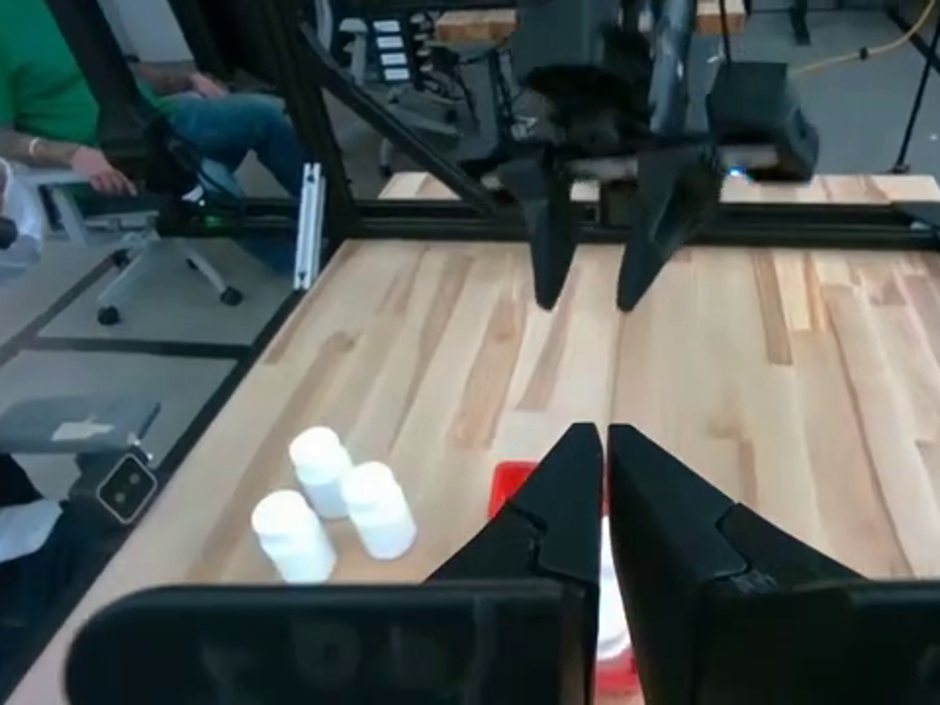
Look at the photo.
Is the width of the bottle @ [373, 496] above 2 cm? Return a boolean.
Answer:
true
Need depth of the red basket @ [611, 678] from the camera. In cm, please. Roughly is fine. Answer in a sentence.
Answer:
I'd say 40 cm.
